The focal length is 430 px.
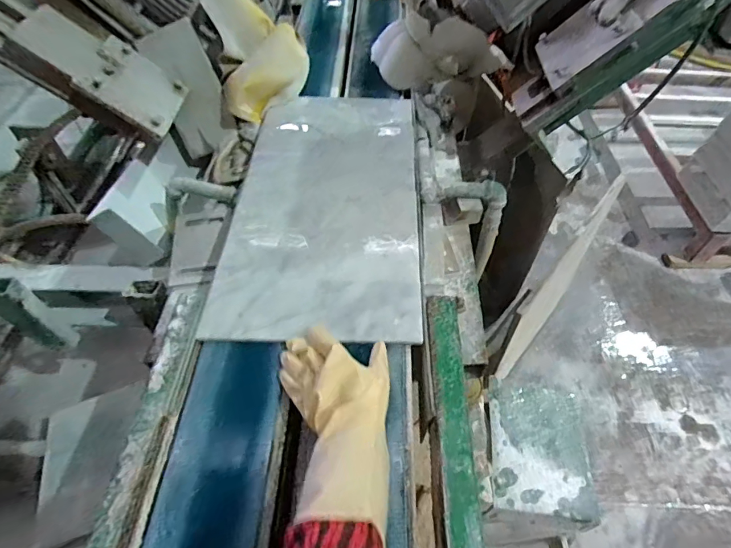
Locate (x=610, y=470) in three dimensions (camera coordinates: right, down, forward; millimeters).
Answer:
(654, 523, 1095)

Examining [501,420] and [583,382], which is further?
[583,382]

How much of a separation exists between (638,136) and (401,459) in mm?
1840

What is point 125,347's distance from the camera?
1.00 meters

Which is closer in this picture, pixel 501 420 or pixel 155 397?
pixel 155 397

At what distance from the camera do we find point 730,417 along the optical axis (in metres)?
1.16

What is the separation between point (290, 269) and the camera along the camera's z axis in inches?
26.30

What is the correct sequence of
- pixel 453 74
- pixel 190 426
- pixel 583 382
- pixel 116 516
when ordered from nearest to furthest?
1. pixel 116 516
2. pixel 190 426
3. pixel 453 74
4. pixel 583 382

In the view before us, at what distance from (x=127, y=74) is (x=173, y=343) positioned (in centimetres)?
52.0

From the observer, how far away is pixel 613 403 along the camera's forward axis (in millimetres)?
1206

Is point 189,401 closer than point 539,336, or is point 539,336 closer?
point 189,401

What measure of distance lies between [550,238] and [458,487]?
1312 mm

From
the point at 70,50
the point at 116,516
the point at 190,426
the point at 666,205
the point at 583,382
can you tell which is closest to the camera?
the point at 116,516

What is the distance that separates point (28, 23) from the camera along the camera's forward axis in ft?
2.41

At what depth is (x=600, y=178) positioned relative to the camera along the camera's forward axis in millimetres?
1816

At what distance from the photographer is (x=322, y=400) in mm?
471

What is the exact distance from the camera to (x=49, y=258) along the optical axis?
4.769ft

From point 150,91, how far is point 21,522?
1029 mm

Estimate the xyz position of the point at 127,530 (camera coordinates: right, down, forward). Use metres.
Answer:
(-0.244, 0.265, 0.467)

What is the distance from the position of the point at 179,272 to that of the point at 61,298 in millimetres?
341

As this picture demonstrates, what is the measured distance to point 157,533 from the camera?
46.5cm

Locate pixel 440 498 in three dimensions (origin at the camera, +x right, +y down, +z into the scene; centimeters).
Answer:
(8.3, 24.4, 46.2)

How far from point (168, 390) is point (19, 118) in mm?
2130
